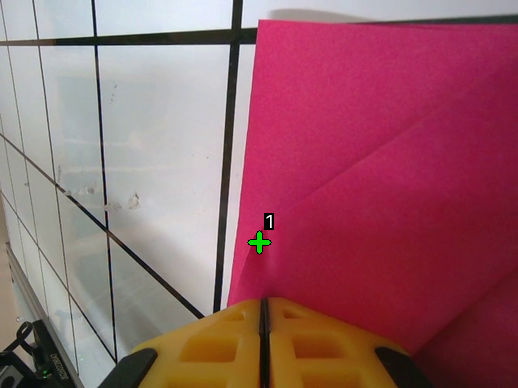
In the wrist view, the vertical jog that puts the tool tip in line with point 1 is 2.0 centimeters up.
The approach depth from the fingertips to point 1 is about 0.8 centimeters.
